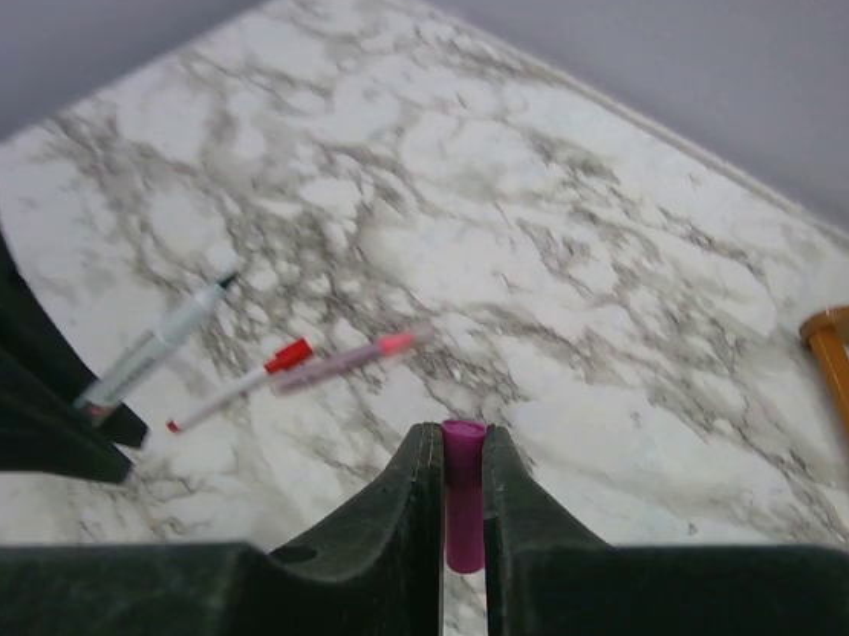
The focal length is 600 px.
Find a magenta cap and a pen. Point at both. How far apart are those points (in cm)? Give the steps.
Magenta cap: at (464, 436), depth ≈ 14.2 cm
Pen: at (297, 352), depth ≈ 41.9 cm
Offset across the image ≈ 13.0 cm
Depth offset = 41.9 - 14.2 = 27.7 cm
Total distance = √(offset across the image² + depth offset²) = √(13.0² + 27.7²) = 30.6 cm
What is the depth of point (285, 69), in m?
0.586
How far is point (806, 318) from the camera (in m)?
0.427
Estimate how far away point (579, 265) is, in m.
0.476
